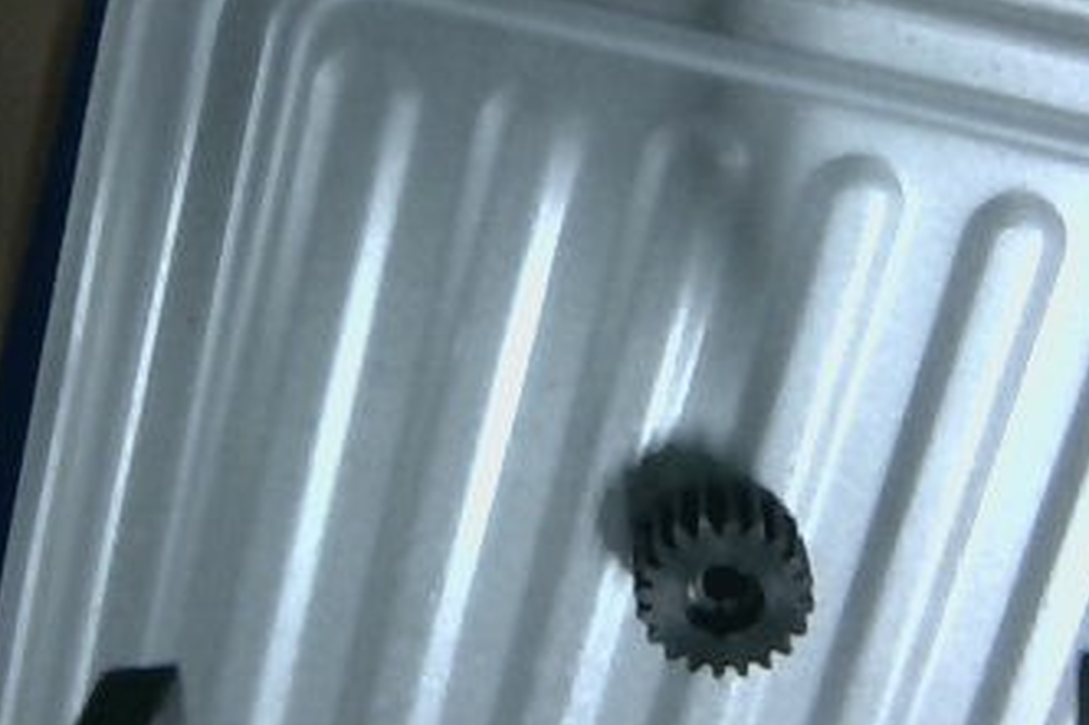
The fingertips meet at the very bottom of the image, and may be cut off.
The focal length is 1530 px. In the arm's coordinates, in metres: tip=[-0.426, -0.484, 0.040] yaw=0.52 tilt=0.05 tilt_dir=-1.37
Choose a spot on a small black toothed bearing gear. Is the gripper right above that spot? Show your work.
Small black toothed bearing gear: pixel (723, 585)
Spot straight below the gripper: (606, 564)
Error right in the image ≈ 0.014 m
Error up in the image ≈ 0.000 m
Image right, in the arm's axes = (cos(yaw), sin(yaw)) = (cos(0.52), sin(0.52)) = (0.868, 0.497)
Image up, in the arm's axes = (-sin(yaw), cos(yaw)) = (-0.497, 0.868)
Move = error right × image right + error up × image up = 0.014 × (0.868, 0.497) + 0.000 × (-0.497, 0.868) = (0.012, 0.007) m
Target = tip + move = (-0.426, -0.484) + (0.012, 0.007) = (-0.414, -0.477) m
Length of the move = √(0.012² + 0.007²) = 0.014 m
Lined up (within 0.02 m)? 0.014 < 0.02, so yes
